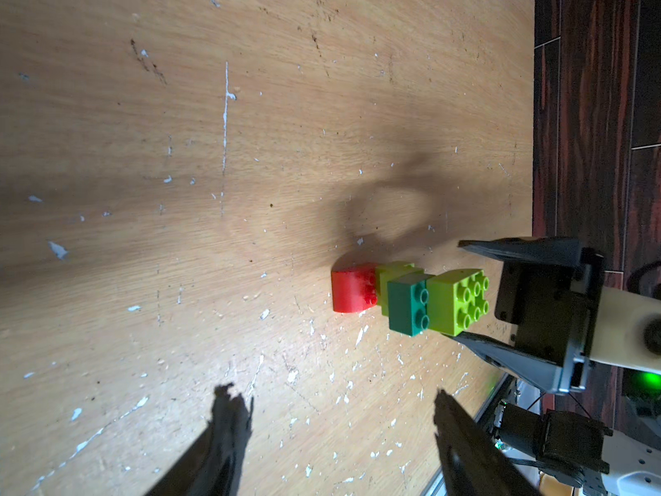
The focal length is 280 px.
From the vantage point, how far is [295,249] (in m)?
0.207

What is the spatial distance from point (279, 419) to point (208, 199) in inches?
6.11

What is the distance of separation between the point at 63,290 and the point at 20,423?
0.054 metres

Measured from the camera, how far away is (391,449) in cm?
30.0

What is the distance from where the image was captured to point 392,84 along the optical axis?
0.271m

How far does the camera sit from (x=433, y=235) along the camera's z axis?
337 mm

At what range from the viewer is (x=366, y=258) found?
0.258m

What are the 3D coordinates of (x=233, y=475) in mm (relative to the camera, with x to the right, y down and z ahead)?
(-29, 64, 83)

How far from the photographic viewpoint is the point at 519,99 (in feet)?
1.703

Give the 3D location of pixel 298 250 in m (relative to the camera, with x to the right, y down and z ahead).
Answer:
(-0.023, 0.002, 0.209)

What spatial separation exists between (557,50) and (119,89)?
2.554 ft

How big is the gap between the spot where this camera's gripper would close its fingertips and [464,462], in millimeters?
40

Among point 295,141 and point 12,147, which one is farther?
point 295,141

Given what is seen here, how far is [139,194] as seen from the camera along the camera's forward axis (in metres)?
0.144

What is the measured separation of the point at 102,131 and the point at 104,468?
0.155m

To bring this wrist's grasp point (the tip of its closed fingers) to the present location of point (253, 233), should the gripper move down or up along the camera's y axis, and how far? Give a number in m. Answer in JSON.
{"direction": "up", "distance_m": 0.060}

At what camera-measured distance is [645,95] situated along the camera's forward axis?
0.488 metres

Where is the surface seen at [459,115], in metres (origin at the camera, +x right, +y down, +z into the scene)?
(0.172, -0.164, 0.367)

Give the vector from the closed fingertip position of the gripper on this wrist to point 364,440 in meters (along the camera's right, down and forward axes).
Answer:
(0.032, 0.125, 0.176)

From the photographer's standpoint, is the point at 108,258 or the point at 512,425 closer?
the point at 108,258

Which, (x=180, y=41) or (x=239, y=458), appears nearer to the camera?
(x=239, y=458)

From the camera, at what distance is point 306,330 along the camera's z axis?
0.217 meters

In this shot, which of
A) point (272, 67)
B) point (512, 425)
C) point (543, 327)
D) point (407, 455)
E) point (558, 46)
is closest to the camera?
point (272, 67)

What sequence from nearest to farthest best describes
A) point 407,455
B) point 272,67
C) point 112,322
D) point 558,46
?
1. point 112,322
2. point 272,67
3. point 407,455
4. point 558,46

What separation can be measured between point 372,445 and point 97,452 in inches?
9.06

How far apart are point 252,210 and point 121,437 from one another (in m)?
0.134

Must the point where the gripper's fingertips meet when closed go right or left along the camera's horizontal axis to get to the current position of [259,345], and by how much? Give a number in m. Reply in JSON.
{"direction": "left", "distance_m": 0.051}
